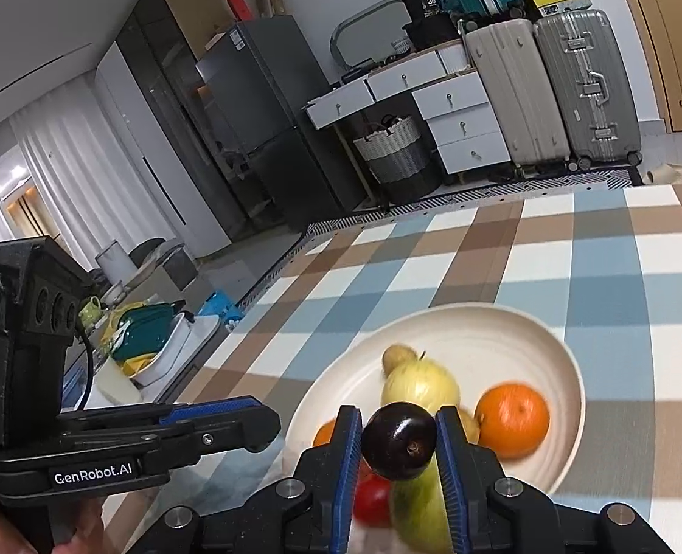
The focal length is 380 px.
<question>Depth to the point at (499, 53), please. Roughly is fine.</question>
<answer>About 1.31m.</answer>
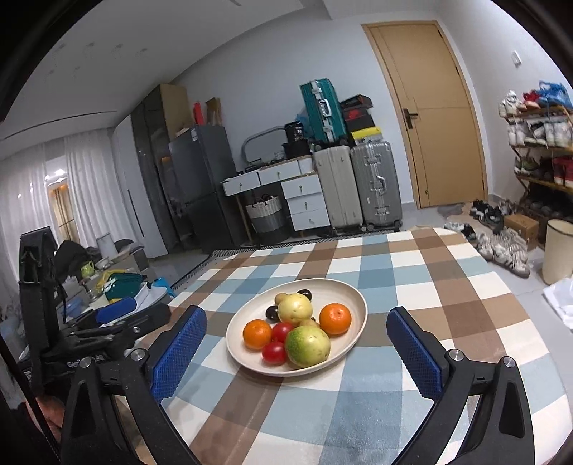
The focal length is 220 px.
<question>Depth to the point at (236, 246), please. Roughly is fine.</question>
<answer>About 2.32m.</answer>
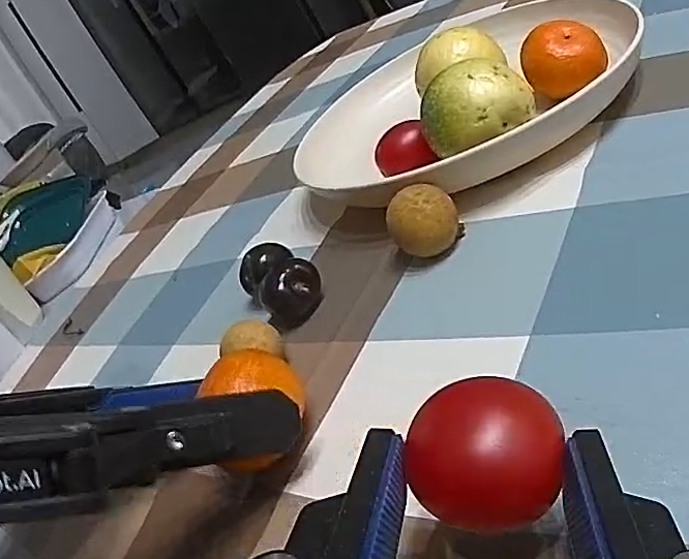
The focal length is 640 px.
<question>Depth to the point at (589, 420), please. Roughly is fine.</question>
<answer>About 0.15m.</answer>
